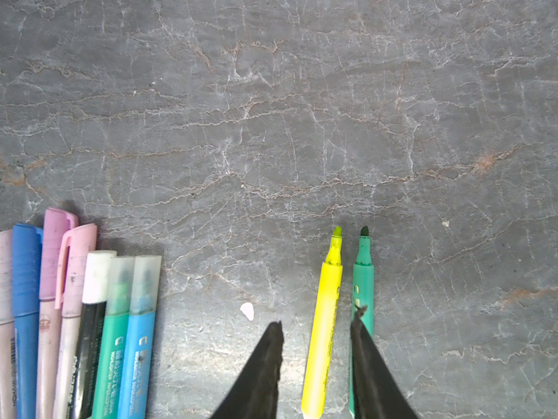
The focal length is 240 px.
> how far is the hand from the cap @ x=60, y=220 at the finger tips
a) 19.3 centimeters
b) 12.3 centimeters
a)
> how far is the hand from the green plastic marker @ x=362, y=269 at the finger tips
a) 15.7 centimeters
b) 8.0 centimeters
c) 30.6 centimeters
d) 59.8 centimeters
b)
> how far is the hand from the blue pen @ x=146, y=265 at the finger tips
a) 13.4 centimeters
b) 24.5 centimeters
c) 7.4 centimeters
a)
> how far is the hand from the yellow highlighter @ x=332, y=269 at the finger tips
a) 15.6 centimeters
b) 7.2 centimeters
b)
